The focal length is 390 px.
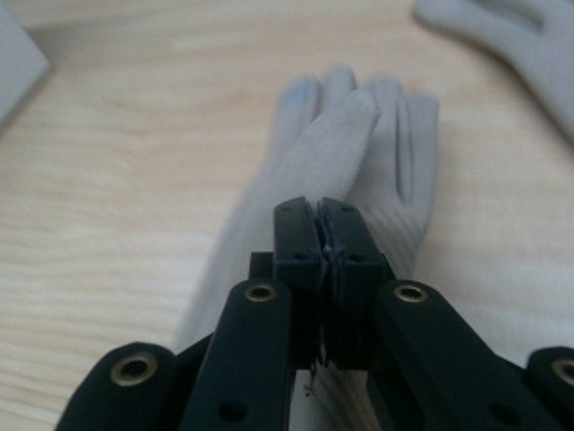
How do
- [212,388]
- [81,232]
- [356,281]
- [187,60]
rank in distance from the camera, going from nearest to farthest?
[212,388] → [356,281] → [81,232] → [187,60]

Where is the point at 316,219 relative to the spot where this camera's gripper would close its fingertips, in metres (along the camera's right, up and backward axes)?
(0.004, 0.005, -0.002)

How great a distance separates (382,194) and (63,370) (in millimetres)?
138

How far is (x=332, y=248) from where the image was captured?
0.085m

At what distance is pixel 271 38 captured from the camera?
0.248 meters

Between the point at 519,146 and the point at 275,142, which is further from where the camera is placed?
the point at 275,142

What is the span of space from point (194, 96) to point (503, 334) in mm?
194

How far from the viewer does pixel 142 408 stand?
5.1 cm

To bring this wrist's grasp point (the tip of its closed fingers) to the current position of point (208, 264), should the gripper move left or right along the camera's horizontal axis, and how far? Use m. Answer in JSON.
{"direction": "left", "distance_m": 0.037}

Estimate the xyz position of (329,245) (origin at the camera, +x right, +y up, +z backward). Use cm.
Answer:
(0.9, -0.7, -8.8)

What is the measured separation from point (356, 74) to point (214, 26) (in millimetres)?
125

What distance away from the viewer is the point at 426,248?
136 mm

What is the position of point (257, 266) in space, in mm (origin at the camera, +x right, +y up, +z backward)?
(-7, -12, -92)

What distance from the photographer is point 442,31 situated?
0.212 meters

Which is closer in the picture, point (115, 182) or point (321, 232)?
point (321, 232)

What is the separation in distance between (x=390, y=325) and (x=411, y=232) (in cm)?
7.4

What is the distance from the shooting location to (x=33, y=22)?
35.4 centimetres

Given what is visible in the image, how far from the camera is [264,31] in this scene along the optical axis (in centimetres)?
25.4

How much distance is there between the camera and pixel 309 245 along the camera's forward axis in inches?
3.36

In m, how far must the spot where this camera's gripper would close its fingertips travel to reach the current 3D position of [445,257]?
0.057

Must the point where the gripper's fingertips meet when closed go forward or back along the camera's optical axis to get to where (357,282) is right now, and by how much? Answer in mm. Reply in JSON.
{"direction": "back", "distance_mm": 35}

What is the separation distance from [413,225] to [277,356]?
0.301 ft

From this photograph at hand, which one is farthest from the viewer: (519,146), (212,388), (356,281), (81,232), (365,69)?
(365,69)

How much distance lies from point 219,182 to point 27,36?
0.206 m

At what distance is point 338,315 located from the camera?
0.079 meters

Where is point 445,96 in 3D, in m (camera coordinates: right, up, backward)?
(0.074, 0.056, -0.184)

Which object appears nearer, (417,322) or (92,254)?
(417,322)
